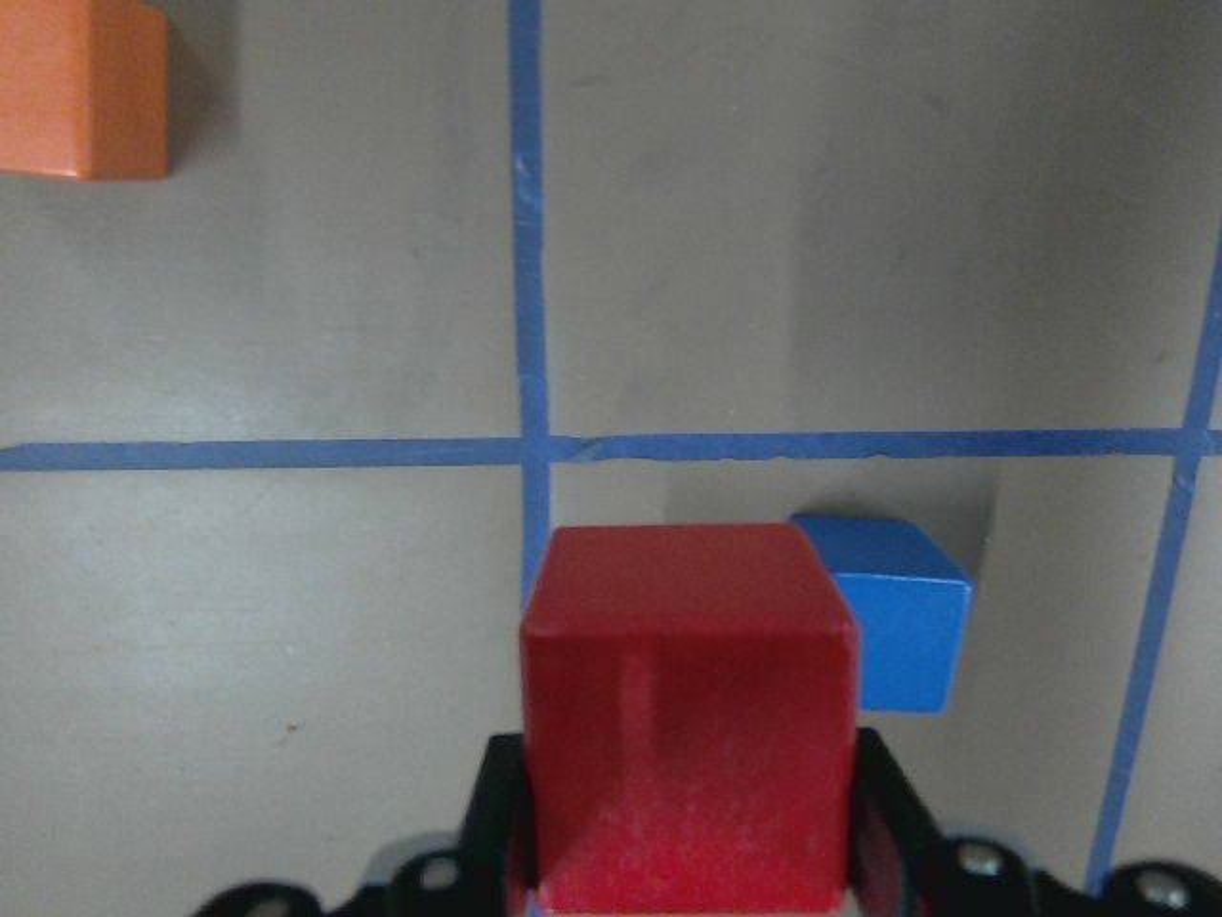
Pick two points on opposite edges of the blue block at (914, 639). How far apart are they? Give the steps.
Real size ~ 7.0 cm
Edge pixels: (868, 518), (941, 711)
Size in the image = sqrt((941 - 868)**2 + (711 - 518)**2) = 206 px
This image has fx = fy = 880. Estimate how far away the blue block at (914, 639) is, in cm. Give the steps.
Distance = focal length * real size / size in the image = 880 * 7.0 / 206 = 29.9 cm
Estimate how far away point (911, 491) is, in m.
0.321
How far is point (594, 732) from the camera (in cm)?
12.9
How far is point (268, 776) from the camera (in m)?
0.343
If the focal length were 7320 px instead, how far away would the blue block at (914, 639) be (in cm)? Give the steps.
Distance = focal length * real size / size in the image = 7320 * 7.0 / 206 = 248.7 cm
